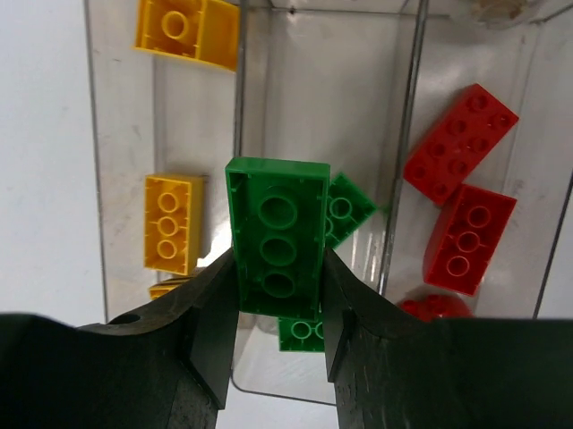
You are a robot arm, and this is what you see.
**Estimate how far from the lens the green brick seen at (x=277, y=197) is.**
It's about 11.4 centimetres away.

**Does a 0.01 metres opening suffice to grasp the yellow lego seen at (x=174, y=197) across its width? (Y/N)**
N.

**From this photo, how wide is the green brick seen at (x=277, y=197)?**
Close to 3.2 centimetres.

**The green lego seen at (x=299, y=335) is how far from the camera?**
About 23.0 centimetres.

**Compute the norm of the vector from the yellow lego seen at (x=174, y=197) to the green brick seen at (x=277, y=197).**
13.1 centimetres

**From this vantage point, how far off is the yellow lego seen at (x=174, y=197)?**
Approximately 22.4 centimetres.

